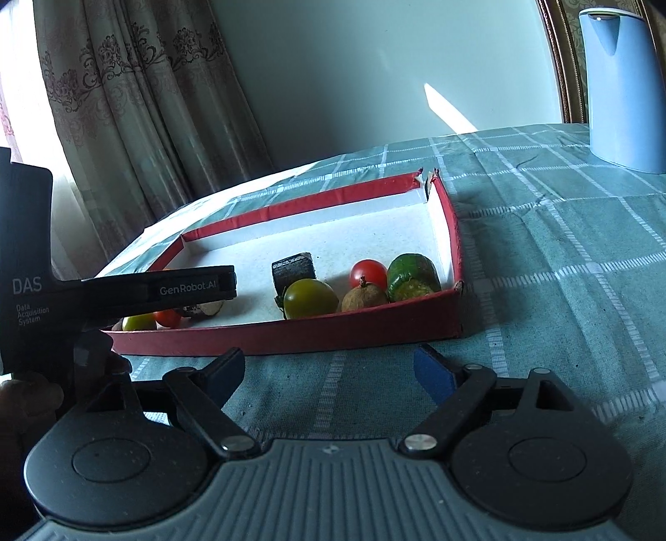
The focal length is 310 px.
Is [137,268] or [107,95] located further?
[107,95]

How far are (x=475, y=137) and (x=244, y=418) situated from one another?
56.2cm

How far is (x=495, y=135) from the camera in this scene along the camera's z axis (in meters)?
0.47

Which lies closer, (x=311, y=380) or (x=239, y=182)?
(x=311, y=380)

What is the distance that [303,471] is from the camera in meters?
0.05

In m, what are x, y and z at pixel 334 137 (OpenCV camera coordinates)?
(0.019, -0.556, 1.161)

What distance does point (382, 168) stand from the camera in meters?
0.46

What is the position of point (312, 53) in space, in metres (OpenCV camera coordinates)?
(-0.063, -0.852, 0.968)

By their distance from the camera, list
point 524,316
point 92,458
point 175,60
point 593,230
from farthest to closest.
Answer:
point 175,60, point 593,230, point 524,316, point 92,458

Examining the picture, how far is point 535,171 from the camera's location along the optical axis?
302 millimetres

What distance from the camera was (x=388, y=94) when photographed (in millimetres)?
957

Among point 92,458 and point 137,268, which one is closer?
point 92,458

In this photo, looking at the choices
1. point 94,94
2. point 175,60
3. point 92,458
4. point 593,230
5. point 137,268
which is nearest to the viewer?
point 92,458

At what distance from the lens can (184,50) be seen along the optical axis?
2.999ft

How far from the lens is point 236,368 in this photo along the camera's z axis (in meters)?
0.12

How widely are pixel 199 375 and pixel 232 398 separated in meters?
0.10

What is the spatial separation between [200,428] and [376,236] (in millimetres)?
241

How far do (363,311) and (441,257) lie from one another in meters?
0.10

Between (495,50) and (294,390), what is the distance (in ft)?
3.50

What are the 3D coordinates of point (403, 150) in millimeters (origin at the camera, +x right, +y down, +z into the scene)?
(136, -230, 523)

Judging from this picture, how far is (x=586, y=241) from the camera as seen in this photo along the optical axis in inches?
7.09

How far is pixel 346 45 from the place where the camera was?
0.90m

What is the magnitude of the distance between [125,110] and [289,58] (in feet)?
2.17
